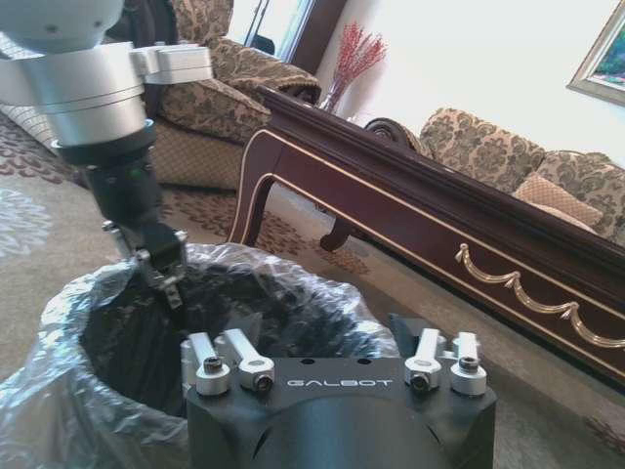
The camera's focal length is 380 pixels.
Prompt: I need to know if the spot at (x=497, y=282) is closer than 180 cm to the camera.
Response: Yes.

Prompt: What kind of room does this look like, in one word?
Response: Lounge

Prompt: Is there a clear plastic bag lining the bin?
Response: Yes, a clear plastic bag is draped over the bin's rim.

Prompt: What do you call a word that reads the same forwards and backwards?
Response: A palindrome

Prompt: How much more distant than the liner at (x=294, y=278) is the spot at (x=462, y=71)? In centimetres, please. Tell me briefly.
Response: In this image, the spot at (x=462, y=71) is behind the liner at (x=294, y=278) by roughly 240 cm.

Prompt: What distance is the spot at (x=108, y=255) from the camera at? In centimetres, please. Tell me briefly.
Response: The z-distance from the camera to the spot at (x=108, y=255) is 92 cm.

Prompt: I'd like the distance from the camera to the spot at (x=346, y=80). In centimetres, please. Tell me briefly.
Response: Looking through the camera, the spot at (x=346, y=80) is about 303 cm away.

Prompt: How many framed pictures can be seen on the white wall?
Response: Just one

